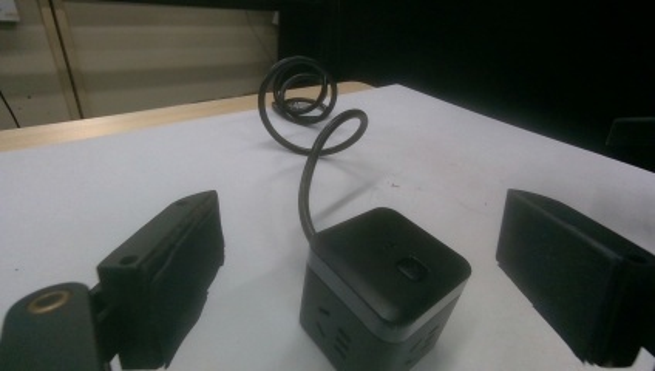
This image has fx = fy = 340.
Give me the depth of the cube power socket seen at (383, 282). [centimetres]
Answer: 13.8
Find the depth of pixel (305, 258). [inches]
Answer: 8.8
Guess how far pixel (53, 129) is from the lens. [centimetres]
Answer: 36.5
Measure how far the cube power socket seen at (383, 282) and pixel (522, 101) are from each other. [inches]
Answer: 28.4
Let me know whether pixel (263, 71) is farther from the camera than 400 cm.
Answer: no
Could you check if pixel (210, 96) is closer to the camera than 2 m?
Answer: yes
